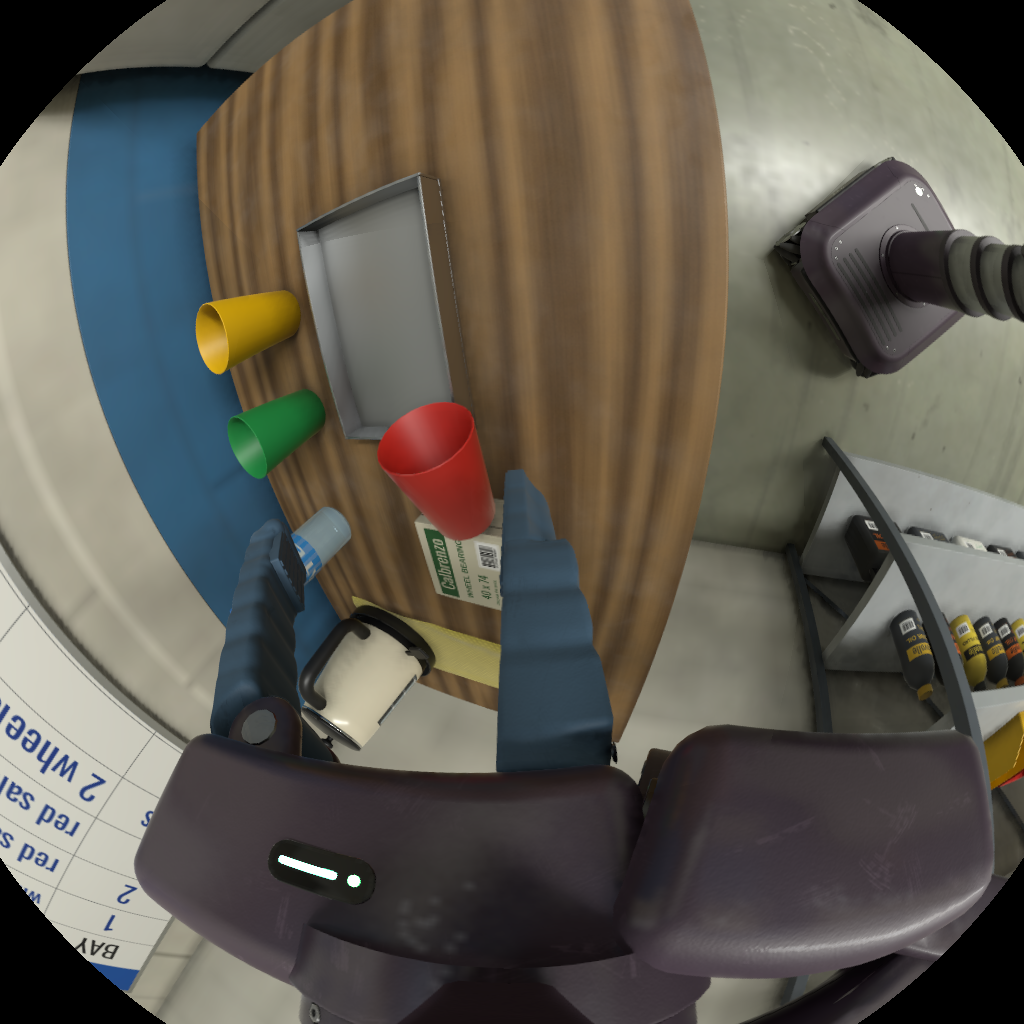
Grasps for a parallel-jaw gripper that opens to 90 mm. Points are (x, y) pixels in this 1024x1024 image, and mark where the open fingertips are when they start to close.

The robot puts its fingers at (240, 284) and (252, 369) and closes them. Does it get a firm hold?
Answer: Yes

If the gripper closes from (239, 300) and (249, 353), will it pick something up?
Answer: No

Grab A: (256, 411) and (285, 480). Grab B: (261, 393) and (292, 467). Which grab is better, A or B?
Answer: B

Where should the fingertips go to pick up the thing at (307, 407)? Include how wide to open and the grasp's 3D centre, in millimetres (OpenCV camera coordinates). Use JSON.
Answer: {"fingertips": [[259, 395], [294, 462]], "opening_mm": 81, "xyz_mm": [-242, -85, 323]}

